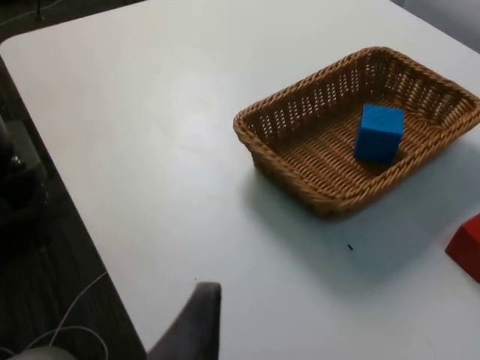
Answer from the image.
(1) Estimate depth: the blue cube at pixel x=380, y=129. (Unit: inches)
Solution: The blue cube at pixel x=380, y=129 sits about 22.0 in away.
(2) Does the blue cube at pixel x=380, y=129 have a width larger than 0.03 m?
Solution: Yes
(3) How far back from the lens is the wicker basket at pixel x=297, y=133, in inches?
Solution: 24.9 in from the camera.
